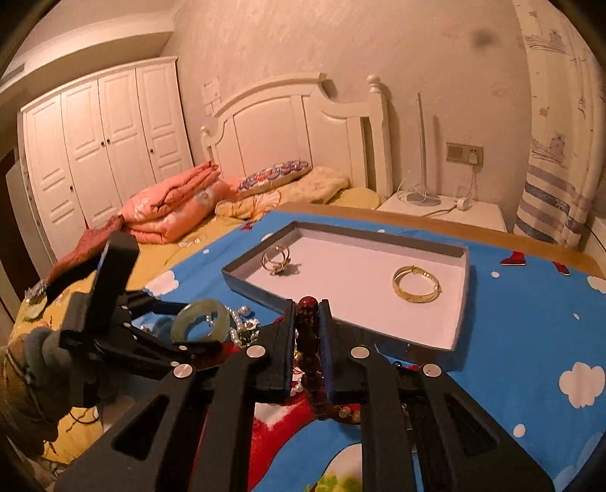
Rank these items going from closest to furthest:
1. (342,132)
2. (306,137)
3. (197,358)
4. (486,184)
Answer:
1. (197,358)
2. (486,184)
3. (342,132)
4. (306,137)

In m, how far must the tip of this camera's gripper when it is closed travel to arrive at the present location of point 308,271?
0.20

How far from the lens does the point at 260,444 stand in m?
0.13

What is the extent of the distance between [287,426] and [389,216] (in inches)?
16.05

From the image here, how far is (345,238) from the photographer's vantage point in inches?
14.40

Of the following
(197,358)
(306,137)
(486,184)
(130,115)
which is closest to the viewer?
(197,358)

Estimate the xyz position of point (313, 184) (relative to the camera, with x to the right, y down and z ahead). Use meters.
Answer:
(0.039, -0.294, 1.022)

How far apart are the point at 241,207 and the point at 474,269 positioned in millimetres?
996

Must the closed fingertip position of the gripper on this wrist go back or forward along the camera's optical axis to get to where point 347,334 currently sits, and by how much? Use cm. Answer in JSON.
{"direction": "back", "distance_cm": 4.6}

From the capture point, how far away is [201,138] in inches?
68.72

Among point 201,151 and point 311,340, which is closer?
point 311,340

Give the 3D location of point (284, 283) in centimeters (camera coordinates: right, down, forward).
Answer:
(-2.7, 4.4, 31.1)

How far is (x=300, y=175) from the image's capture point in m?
1.07

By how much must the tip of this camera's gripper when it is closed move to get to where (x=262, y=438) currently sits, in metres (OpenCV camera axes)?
(-0.034, 0.111, 0.007)

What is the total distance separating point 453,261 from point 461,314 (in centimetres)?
11.9

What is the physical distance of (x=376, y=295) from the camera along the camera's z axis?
0.852ft

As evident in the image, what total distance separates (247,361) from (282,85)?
54.76 inches

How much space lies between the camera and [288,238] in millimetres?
405

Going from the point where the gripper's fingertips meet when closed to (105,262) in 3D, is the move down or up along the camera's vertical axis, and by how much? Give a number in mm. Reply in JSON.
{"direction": "up", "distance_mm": 27}

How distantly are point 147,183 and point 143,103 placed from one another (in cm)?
81.6

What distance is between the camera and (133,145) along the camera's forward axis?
5.170 feet

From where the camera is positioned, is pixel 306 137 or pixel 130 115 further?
pixel 130 115

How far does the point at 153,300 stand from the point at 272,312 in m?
0.15

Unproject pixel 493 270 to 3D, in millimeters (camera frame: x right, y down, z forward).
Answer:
(260, 27, 244)

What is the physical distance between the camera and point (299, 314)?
100mm

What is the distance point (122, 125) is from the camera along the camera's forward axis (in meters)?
1.41

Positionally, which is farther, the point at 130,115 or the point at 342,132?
the point at 130,115
